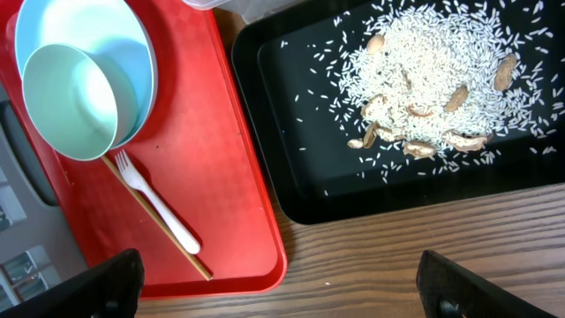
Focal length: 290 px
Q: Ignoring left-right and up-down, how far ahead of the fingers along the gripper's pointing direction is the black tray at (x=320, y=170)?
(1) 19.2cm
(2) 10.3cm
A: (1) 19.2cm
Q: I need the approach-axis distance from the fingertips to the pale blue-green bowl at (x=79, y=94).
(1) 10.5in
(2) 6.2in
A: (1) 10.5in
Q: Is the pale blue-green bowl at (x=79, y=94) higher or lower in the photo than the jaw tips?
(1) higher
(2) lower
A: (1) higher
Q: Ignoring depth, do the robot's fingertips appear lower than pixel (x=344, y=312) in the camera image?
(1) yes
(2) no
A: (2) no
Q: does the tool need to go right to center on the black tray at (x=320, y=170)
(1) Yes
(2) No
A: (1) Yes
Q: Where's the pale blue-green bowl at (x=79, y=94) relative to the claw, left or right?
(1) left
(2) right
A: (1) left
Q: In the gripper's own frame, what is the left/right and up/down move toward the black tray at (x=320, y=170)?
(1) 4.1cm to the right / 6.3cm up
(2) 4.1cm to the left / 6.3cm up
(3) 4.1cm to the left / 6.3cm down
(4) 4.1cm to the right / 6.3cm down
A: (4) 4.1cm to the right / 6.3cm down
